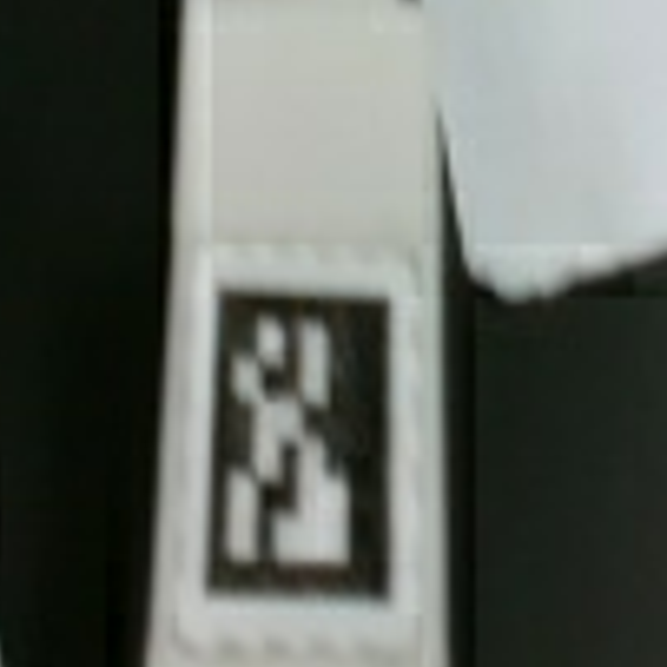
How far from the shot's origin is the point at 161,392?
0.483 feet

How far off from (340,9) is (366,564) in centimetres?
4.0

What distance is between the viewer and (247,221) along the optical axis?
122mm

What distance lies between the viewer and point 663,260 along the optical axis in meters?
0.150

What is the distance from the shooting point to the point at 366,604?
0.361 ft

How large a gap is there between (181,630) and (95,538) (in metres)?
0.036

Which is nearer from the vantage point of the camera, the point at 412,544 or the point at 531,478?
the point at 412,544

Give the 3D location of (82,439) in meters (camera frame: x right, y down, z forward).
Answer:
(-0.034, 0.008, 0.146)

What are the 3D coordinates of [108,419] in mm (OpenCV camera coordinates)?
(-30, 7, 146)

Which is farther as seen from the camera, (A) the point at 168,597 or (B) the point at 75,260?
(B) the point at 75,260

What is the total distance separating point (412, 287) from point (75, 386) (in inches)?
2.08

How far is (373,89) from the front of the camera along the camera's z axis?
0.125m

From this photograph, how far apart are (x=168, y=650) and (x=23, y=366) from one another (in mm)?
49

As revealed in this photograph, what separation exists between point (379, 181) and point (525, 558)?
0.038 meters

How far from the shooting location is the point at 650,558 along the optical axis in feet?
0.459

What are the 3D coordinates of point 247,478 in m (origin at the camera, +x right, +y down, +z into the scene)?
(-0.009, 0.009, 0.114)

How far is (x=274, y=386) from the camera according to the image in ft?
0.383

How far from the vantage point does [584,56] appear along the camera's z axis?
15.8 centimetres

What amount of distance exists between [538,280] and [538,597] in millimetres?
27

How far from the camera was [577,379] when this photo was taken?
146mm

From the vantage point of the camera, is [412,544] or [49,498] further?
[49,498]
